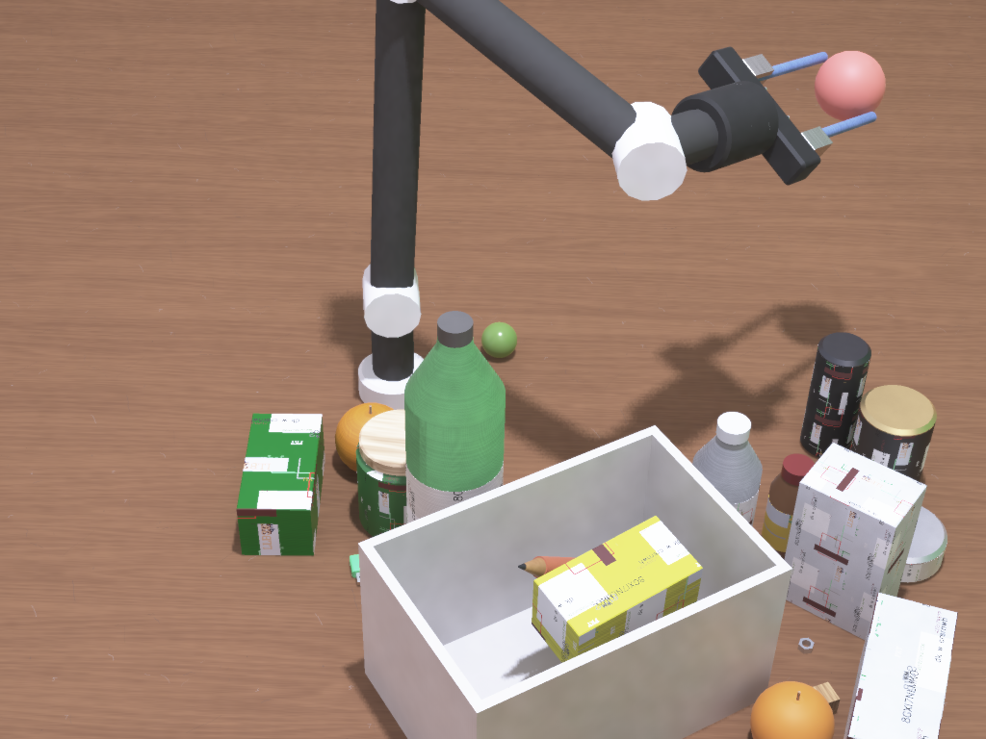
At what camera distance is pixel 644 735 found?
1.362m

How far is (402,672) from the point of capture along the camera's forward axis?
134.5 centimetres

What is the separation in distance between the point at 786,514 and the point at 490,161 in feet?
2.479

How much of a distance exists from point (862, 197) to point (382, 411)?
76.5cm

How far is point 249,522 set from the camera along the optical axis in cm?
152.4

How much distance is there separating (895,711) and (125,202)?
1157mm

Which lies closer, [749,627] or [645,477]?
[749,627]

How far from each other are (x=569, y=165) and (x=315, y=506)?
711 millimetres

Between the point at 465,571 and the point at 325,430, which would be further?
the point at 325,430

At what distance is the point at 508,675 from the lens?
1.445 m

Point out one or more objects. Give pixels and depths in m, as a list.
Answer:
- can (835, 392): 1.608 m
- ball (499, 340): 1.759 m

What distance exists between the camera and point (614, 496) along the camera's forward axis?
147.2 cm

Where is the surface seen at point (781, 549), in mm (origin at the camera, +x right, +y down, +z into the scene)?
(279, 174, 1549)

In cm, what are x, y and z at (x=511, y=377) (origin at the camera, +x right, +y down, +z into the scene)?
(2.1, 0.9, 176.1)

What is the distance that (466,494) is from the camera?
1410mm

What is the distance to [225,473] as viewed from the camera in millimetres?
1639

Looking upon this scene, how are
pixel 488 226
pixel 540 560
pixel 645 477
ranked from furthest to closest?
1. pixel 488 226
2. pixel 645 477
3. pixel 540 560

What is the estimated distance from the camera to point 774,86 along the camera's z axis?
7.369ft
